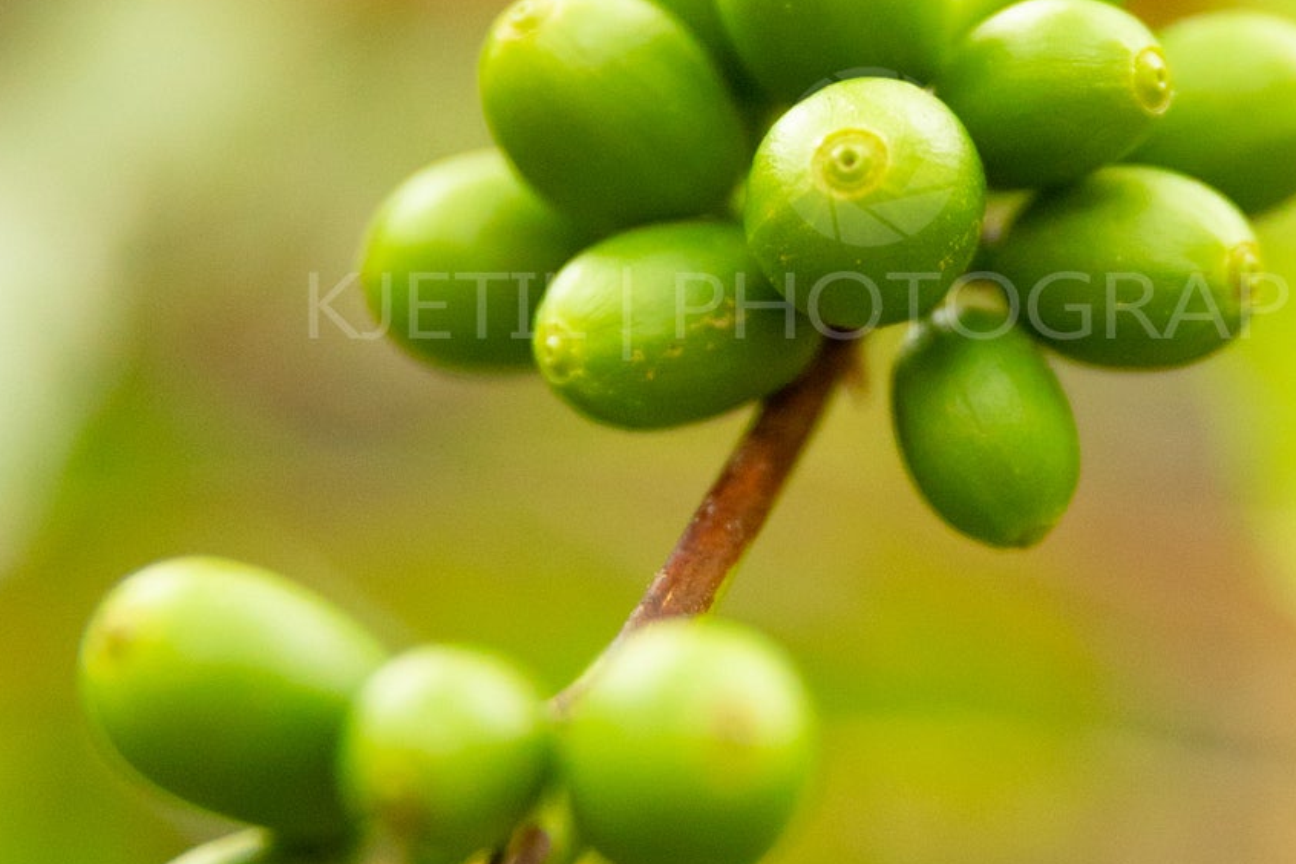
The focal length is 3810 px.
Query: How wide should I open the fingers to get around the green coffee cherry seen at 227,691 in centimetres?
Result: 1.1
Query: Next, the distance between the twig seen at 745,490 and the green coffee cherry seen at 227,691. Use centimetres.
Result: 2.4
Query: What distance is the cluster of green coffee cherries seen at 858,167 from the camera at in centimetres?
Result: 16.5
